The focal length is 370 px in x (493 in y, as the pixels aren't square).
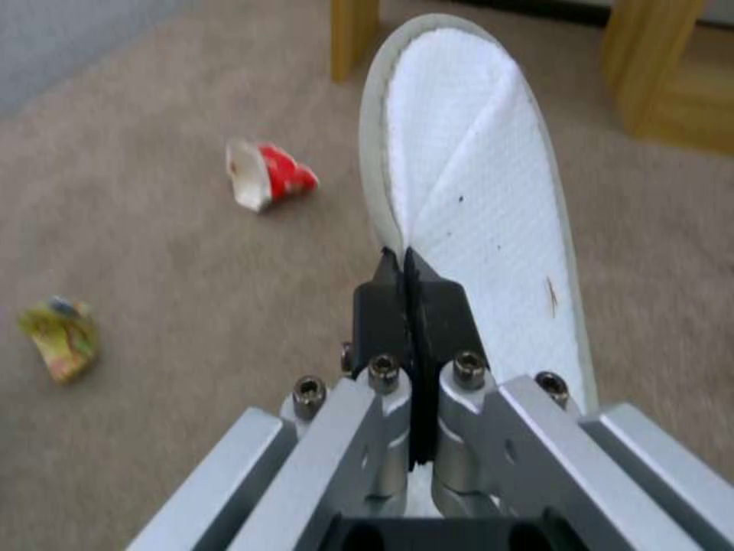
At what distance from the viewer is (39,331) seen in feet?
1.348

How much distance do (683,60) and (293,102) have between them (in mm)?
848

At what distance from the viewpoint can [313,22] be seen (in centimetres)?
109.6

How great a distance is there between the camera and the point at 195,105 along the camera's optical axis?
30.57 inches

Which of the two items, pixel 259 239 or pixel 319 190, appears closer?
pixel 259 239

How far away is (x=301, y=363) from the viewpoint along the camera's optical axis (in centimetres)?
43.3

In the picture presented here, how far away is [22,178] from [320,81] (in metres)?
0.579

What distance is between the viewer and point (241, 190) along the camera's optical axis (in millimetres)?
588

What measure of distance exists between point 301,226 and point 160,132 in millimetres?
363

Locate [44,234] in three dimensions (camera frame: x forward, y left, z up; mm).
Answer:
(536, 478, 44)

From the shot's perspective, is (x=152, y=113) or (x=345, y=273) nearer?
(x=345, y=273)

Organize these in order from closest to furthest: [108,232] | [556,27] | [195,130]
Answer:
[108,232] → [195,130] → [556,27]

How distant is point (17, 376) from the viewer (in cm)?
40.8

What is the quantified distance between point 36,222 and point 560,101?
1.037 meters

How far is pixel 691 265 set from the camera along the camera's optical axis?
1.818 ft

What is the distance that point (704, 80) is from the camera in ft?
2.373

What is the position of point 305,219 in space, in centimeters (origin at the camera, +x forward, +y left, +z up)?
(58.1, 9.9, 6.5)

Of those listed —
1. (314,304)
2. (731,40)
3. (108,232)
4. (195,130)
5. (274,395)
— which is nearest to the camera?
(274,395)

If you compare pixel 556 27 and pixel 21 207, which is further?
pixel 556 27

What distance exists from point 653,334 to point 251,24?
3.659ft

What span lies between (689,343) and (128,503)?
2.179 feet

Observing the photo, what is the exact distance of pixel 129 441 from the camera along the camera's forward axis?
37.3 centimetres

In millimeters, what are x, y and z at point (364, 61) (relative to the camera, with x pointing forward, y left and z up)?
(954, 9, 416)
